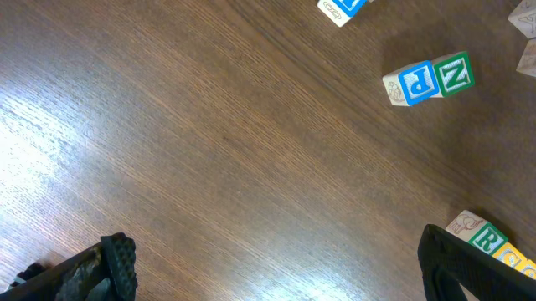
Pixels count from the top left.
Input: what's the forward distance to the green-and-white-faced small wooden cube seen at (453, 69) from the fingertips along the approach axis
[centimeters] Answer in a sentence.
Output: Only counting the approach direction, the green-and-white-faced small wooden cube seen at (453, 69) is forward of the fingertip plane by 16.4 cm.
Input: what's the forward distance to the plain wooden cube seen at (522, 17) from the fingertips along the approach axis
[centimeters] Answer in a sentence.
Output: Only counting the approach direction, the plain wooden cube seen at (522, 17) is forward of the fingertip plane by 20.2 cm.
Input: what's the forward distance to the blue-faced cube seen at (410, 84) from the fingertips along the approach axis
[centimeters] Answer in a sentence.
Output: Only counting the approach direction, the blue-faced cube seen at (410, 84) is forward of the fingertip plane by 16.1 cm.
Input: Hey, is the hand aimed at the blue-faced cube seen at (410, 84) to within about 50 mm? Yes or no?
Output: No.
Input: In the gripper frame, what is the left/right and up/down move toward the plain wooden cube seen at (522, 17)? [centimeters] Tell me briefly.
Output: It's 22.9 cm to the right and 7.3 cm up.
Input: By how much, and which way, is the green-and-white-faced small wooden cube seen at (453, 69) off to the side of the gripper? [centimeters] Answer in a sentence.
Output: The off-center distance of the green-and-white-faced small wooden cube seen at (453, 69) from the gripper centerline is 15.7 cm to the right.
